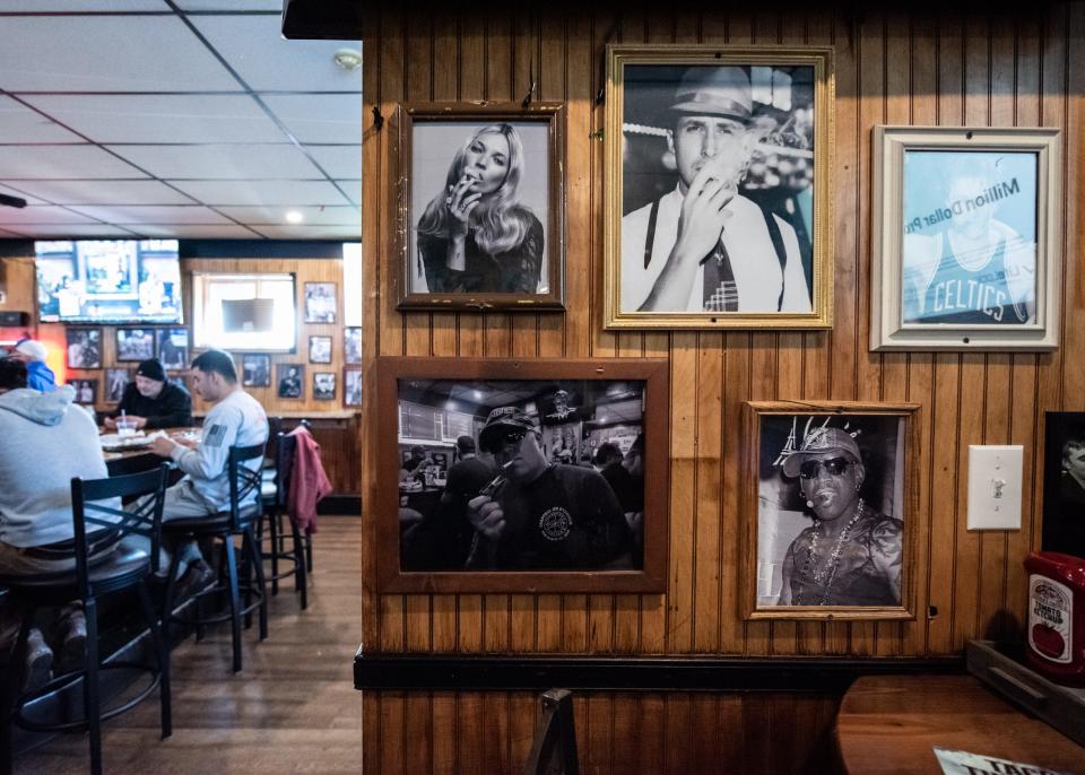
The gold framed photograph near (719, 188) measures 32.2 cm across.
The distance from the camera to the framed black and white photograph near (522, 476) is 101.6 cm.
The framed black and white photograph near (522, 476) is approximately 42.6 cm in width.
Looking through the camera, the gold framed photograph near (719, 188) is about 100.3 cm away.
